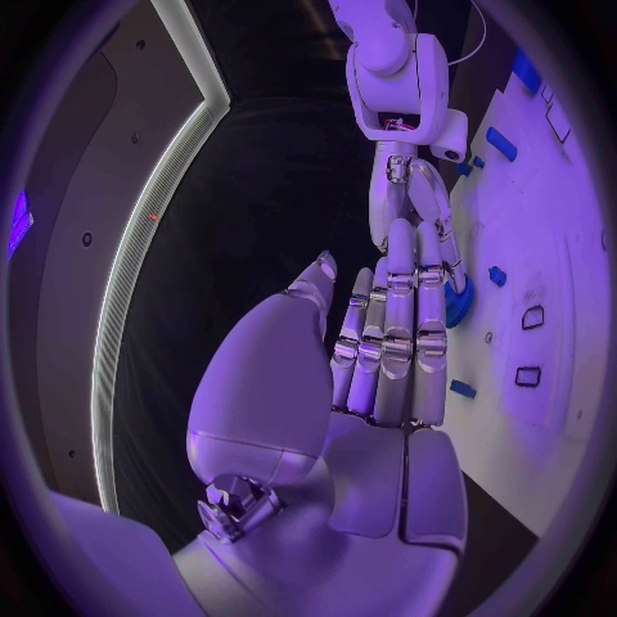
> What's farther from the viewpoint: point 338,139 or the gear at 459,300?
point 338,139
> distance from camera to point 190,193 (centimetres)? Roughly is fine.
94
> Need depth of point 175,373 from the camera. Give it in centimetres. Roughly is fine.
75
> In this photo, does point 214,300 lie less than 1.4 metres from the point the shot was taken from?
Yes
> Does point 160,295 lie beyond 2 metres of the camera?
No
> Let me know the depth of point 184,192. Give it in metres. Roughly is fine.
0.96
